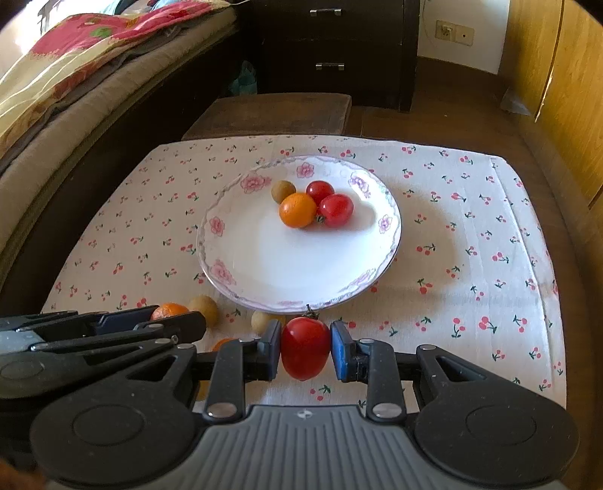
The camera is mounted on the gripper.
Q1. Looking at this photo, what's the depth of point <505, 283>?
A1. around 215 millimeters

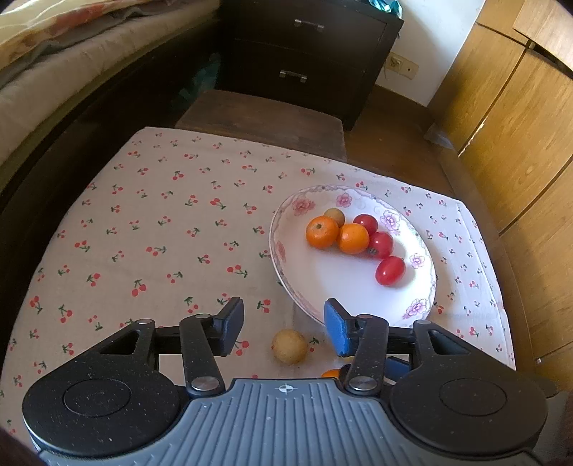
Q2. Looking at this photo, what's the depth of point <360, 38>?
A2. around 643 millimeters

